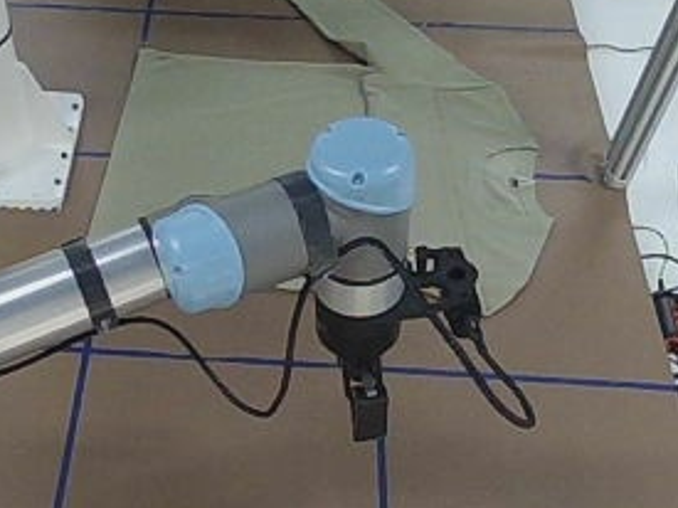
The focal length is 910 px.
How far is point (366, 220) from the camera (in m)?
0.648
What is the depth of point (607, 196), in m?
1.422
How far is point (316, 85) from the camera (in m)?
1.583
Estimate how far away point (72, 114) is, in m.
1.521
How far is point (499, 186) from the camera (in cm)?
143.8
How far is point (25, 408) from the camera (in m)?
1.198
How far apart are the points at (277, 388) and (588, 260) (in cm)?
52.7
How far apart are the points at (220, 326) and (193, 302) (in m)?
0.626
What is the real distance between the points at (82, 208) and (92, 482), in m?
0.484
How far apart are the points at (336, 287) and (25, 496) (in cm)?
56.5
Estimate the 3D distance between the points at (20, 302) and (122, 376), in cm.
48.7
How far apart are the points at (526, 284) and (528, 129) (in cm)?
35.4
